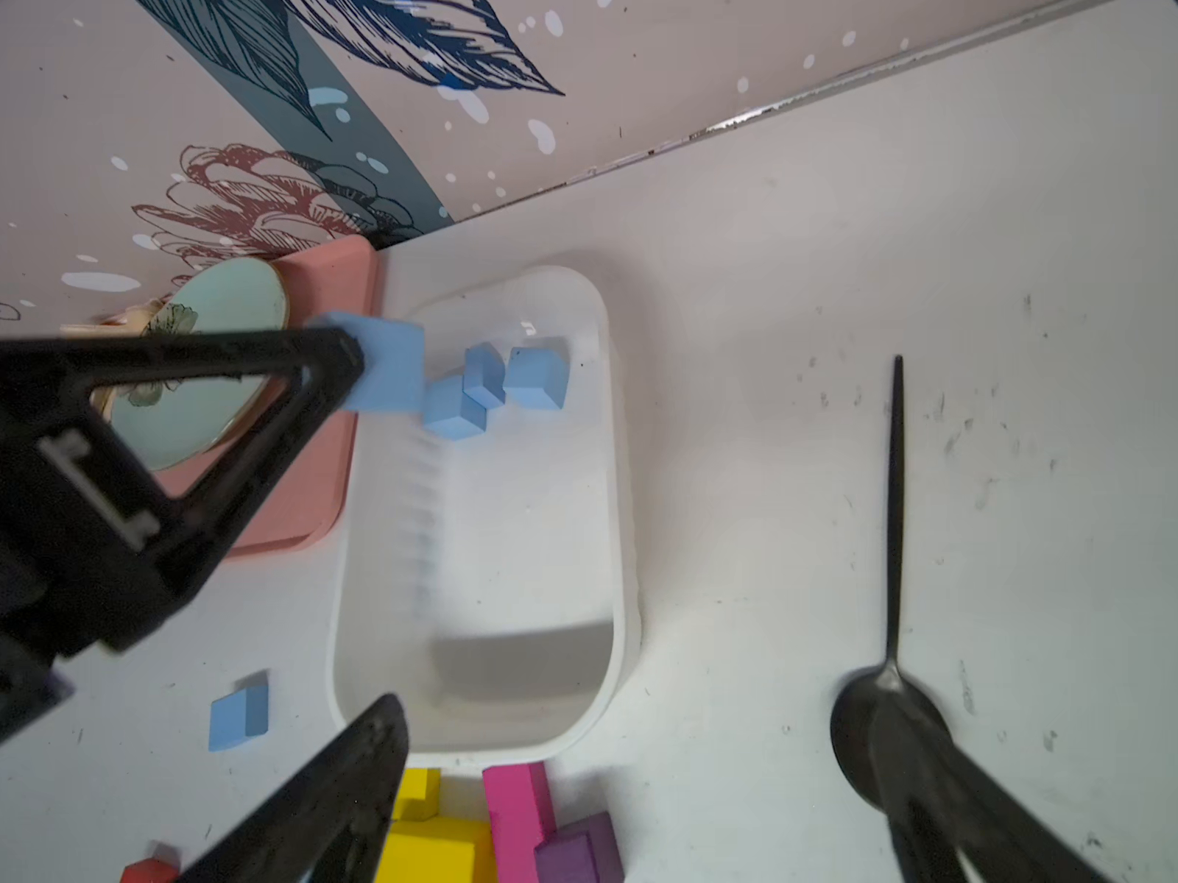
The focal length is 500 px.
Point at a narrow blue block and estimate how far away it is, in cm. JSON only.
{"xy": [537, 372], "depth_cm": 31.6}
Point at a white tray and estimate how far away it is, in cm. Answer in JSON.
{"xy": [489, 590], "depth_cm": 31.2}
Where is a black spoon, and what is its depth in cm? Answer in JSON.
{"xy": [881, 678], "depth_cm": 23.4}
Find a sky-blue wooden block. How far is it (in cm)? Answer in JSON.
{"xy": [243, 709], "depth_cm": 32.2}
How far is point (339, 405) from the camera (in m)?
0.155
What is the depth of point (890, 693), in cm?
22.9
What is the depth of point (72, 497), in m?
0.103
